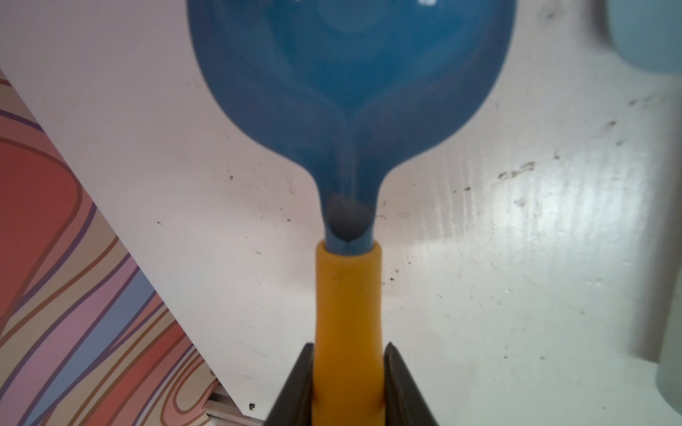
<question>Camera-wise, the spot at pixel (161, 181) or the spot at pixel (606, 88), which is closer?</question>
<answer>spot at pixel (606, 88)</answer>
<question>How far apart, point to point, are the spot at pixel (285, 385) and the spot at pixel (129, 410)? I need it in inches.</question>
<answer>11</answer>
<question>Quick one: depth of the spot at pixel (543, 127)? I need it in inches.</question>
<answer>3</answer>
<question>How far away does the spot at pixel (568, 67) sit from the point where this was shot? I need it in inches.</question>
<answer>3</answer>
